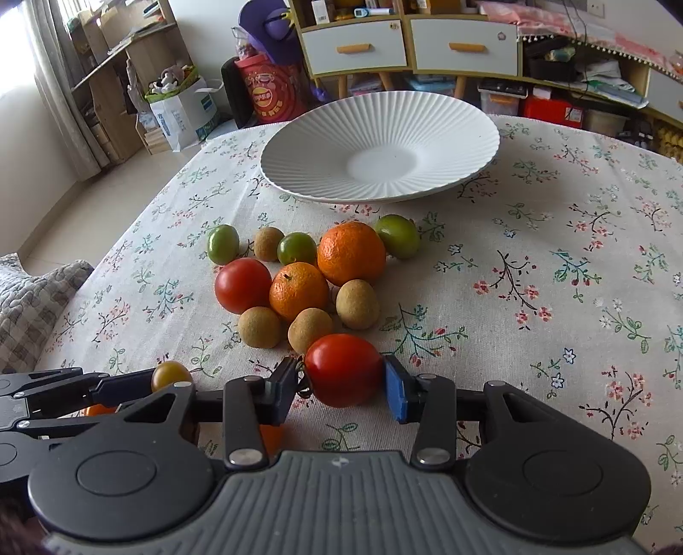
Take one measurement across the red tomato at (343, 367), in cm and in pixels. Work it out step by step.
True size ≈ 3.5 cm
Opposite edges: (340, 333), (348, 407)
Apparent size = sqrt((348 - 340)^2 + (407 - 333)^2) = 74 px
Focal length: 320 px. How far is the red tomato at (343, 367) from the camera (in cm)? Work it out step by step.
Depth = focal length * true size / apparent size = 320 * 3.5 / 74 = 15.1 cm
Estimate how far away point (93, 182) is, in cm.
160.8
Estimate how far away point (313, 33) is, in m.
0.838
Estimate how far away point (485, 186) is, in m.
0.237
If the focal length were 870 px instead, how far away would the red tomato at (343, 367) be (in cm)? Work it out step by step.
Depth = focal length * true size / apparent size = 870 * 3.5 / 74 = 41.1 cm
